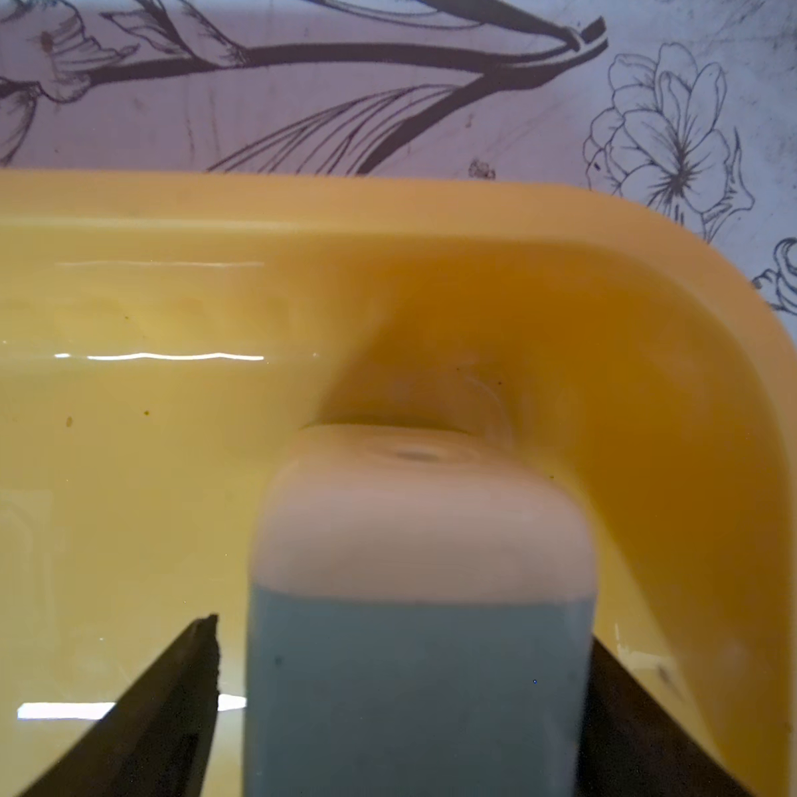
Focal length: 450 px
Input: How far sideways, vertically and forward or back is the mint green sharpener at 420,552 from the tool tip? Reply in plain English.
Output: Roughly 0.4 cm to the right, 4.2 cm up and 1.7 cm back.
